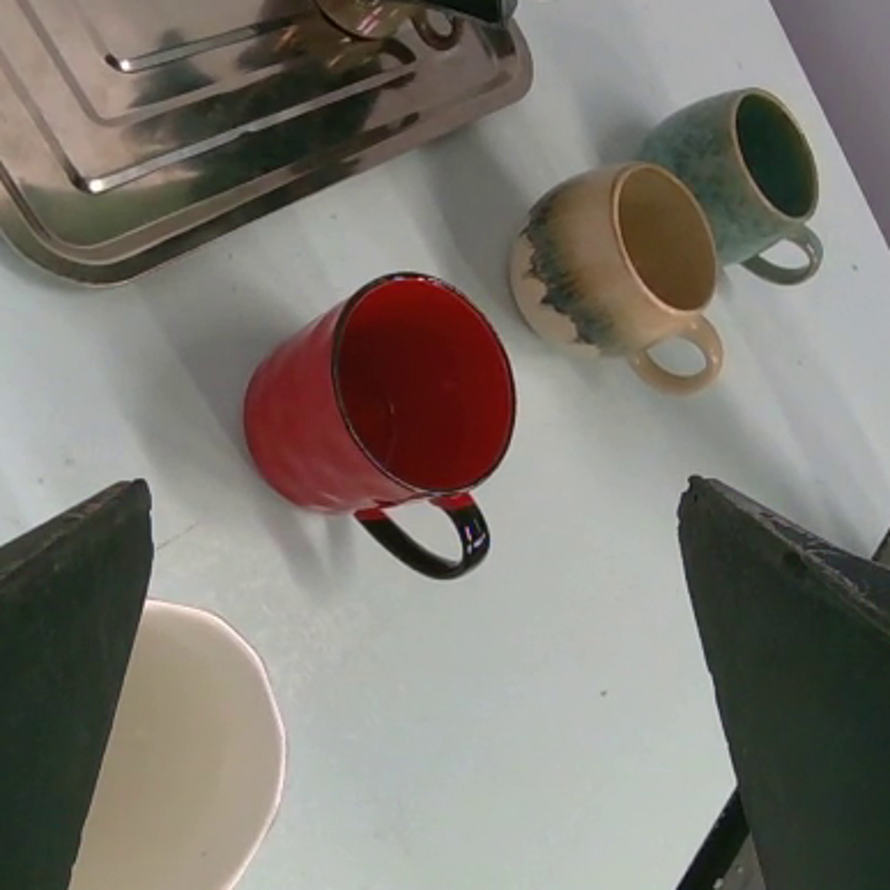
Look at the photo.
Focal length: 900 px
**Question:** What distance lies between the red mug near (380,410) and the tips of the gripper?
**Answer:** ~27.8cm

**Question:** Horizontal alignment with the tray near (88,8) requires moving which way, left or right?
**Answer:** left

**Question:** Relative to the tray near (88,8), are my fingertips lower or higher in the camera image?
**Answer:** lower

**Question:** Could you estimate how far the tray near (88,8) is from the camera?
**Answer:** ~39.2cm

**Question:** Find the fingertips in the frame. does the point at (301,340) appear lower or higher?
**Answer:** higher

